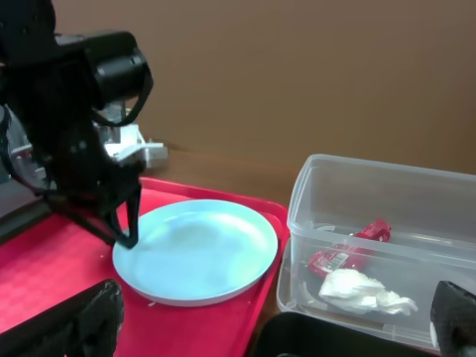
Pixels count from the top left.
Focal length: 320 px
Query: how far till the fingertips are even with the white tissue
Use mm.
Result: 153 mm
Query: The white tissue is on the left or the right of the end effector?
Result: right
